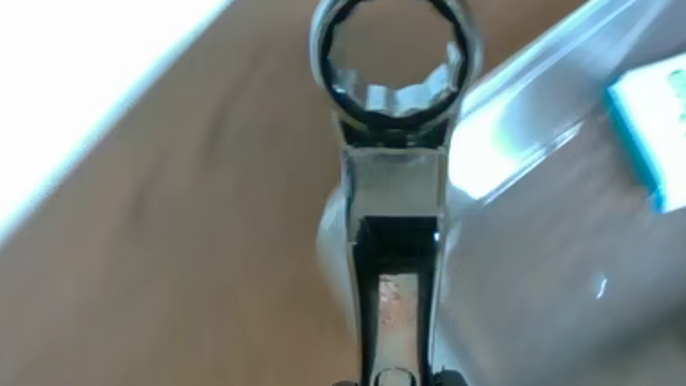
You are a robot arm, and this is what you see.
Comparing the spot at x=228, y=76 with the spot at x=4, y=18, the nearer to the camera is the spot at x=4, y=18.
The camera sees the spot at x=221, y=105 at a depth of 470 mm.
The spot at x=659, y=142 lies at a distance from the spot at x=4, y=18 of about 415 mm.
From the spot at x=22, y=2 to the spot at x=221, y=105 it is 144 mm.
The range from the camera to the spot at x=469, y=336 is 337 mm.
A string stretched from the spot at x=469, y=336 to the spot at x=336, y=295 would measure 92 mm.
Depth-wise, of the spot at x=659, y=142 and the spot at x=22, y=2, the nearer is the spot at x=659, y=142.
